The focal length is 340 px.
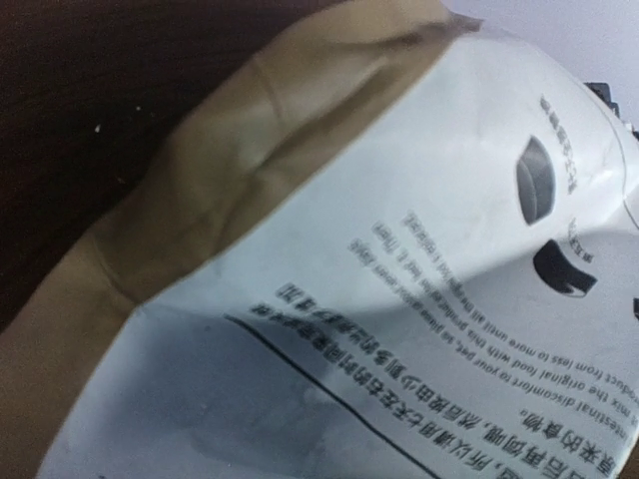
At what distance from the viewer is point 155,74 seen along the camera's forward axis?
13.1 centimetres

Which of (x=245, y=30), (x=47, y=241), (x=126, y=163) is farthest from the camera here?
(x=245, y=30)

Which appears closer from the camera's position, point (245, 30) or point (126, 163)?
point (126, 163)

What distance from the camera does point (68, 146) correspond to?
0.101m

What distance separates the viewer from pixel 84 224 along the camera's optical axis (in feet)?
0.351

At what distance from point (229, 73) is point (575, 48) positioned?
489mm

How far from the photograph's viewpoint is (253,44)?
0.177 metres

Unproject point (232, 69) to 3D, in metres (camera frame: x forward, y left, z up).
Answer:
(0.165, 0.054, 0.101)

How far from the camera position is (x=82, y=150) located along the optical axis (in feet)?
0.348

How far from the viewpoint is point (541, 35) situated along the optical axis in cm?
35.4

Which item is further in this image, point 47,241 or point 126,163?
point 126,163

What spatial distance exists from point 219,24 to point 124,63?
0.068 m

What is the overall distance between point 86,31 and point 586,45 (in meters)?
0.566

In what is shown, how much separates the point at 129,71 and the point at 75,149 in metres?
0.046

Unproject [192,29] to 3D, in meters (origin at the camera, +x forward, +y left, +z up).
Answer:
(0.145, 0.074, 0.119)

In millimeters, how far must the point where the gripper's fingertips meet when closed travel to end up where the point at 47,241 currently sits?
119

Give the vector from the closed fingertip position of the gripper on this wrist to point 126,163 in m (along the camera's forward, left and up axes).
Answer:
(0.028, 0.086, 0.089)

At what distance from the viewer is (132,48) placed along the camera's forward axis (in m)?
0.121

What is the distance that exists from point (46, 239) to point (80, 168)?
0.103 feet

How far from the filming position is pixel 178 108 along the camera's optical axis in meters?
0.141

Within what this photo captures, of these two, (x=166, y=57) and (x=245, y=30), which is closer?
(x=166, y=57)

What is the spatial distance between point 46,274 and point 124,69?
0.095 m

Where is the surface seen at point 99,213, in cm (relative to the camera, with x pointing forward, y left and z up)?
(11.2, 9.1, 1.4)

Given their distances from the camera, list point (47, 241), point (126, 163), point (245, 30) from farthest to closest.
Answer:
point (245, 30) > point (126, 163) > point (47, 241)

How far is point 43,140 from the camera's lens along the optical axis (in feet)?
0.305
